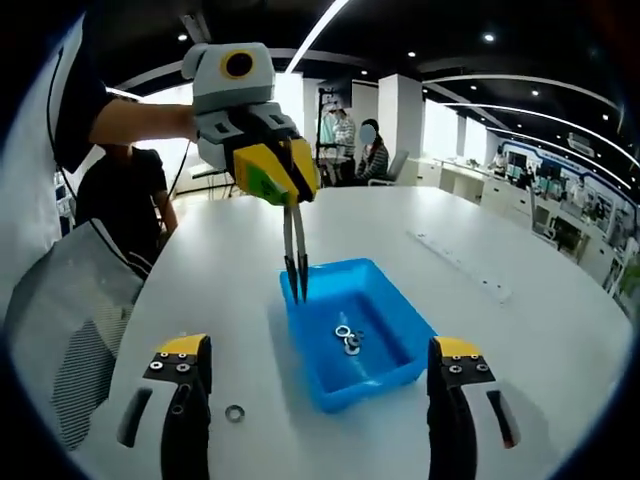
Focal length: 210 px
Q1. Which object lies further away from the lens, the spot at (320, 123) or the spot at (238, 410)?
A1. The spot at (320, 123), I'd say.

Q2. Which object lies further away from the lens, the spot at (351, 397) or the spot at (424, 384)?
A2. The spot at (424, 384), I'd say.

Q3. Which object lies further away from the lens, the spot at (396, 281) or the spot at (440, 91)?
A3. The spot at (440, 91), I'd say.

